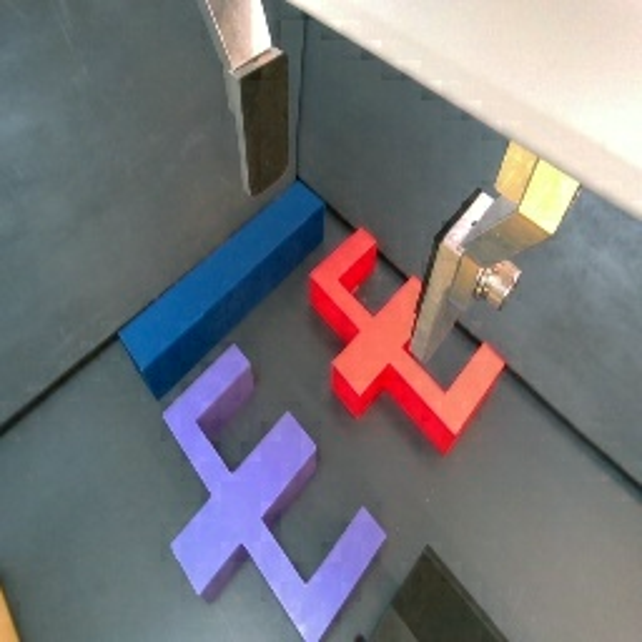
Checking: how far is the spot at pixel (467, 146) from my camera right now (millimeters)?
307 mm
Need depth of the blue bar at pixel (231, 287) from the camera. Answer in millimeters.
331 mm
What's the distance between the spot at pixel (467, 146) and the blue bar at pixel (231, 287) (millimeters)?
208 mm
